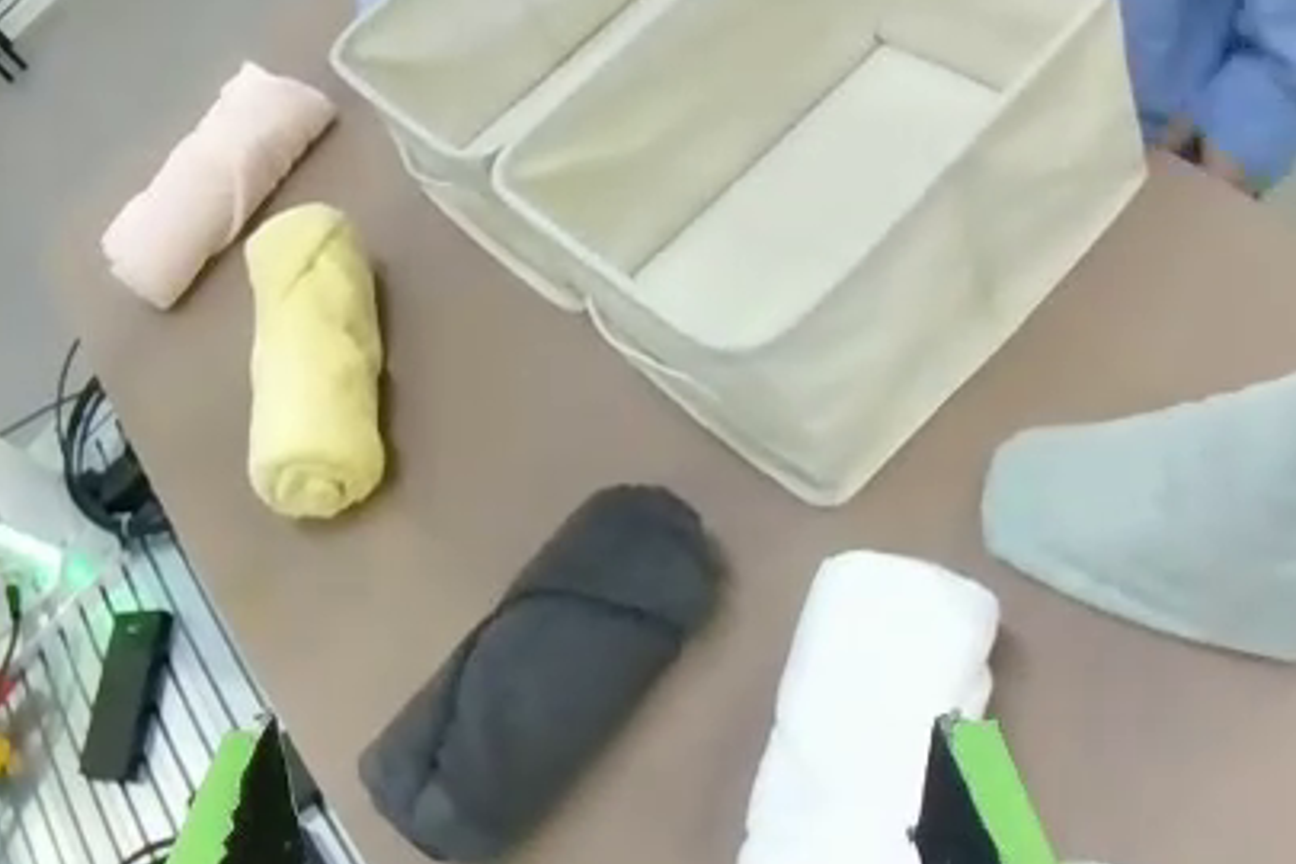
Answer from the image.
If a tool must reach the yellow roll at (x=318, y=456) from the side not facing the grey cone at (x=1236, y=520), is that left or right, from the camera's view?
Left.

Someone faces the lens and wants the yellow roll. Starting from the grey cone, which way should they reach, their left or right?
Right.

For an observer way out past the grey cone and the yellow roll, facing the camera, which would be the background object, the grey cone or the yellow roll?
The grey cone.

